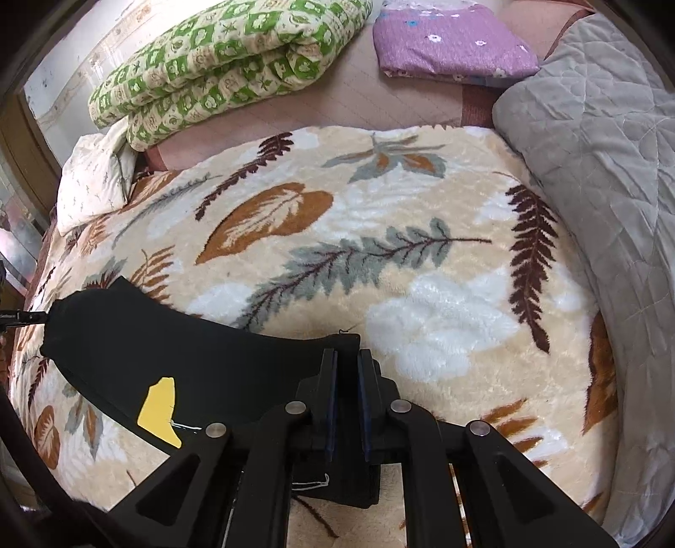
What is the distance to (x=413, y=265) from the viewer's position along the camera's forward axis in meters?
0.213

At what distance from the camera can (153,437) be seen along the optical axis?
14.8 cm

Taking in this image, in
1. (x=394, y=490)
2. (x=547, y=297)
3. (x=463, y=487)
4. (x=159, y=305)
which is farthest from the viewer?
(x=159, y=305)

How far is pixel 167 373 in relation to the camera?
0.179 m

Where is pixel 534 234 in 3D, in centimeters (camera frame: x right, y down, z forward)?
(19.3, -5.7, 20.7)

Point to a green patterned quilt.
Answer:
[228, 58]

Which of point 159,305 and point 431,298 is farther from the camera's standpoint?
point 159,305

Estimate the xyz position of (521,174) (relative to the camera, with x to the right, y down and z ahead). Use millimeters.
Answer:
(229, -150, 253)

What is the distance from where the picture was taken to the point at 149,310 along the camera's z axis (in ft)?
0.736

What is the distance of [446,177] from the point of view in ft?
0.884

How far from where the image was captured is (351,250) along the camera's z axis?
0.749ft

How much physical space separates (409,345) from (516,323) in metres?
0.085

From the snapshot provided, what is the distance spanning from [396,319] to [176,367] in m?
0.187

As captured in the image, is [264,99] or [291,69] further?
[264,99]

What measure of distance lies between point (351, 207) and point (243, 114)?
313 mm

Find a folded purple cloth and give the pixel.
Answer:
(451,42)

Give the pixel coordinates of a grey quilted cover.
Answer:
(598,147)

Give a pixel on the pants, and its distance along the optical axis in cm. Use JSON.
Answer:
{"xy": [190, 354], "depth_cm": 18.8}

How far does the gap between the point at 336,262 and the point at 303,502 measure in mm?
191

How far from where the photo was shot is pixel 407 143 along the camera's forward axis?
1.080ft

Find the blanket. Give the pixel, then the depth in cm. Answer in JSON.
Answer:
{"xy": [379, 252], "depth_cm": 22.3}

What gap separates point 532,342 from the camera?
0.155m
